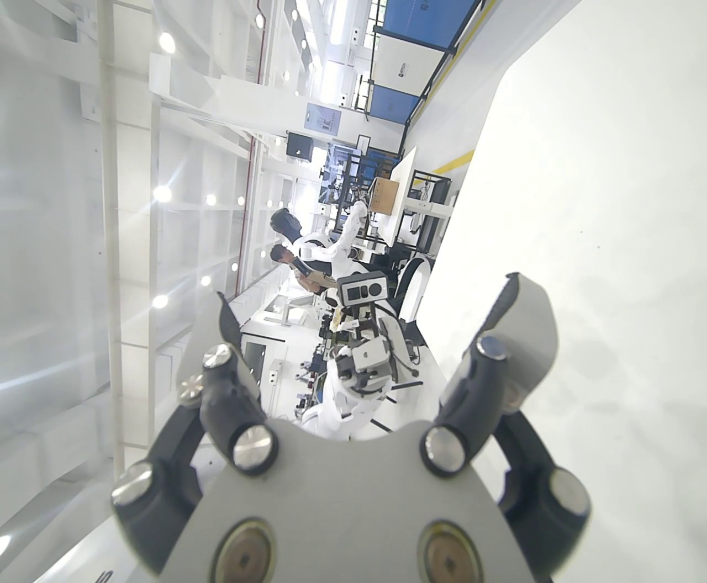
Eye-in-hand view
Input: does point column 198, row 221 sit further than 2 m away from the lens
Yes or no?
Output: Yes
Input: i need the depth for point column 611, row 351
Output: Looks like 0.21 m.
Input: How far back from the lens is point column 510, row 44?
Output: It's about 1.75 m away.
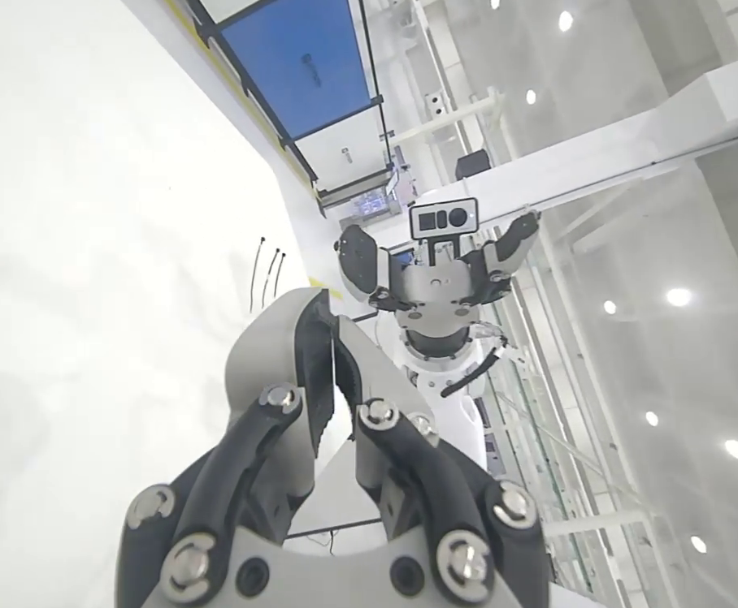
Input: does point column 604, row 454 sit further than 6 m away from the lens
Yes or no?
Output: No
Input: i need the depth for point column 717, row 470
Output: Looks like 3.35 m.
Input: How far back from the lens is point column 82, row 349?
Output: It's about 0.21 m away.
